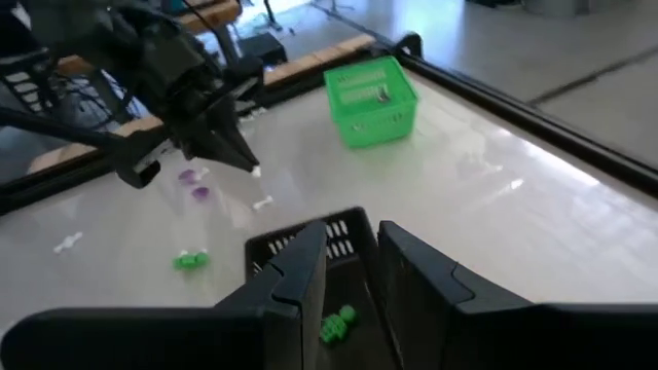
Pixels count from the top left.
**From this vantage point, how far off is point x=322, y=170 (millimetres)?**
The depth is 443 mm.

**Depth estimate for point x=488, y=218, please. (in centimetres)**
33 cm, roughly.

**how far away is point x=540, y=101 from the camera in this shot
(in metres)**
Depth: 1.84 m.

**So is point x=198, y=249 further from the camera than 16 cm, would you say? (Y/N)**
Y

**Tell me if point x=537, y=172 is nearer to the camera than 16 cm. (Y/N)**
N

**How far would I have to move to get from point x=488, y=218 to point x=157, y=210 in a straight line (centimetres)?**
Close to 41 cm.

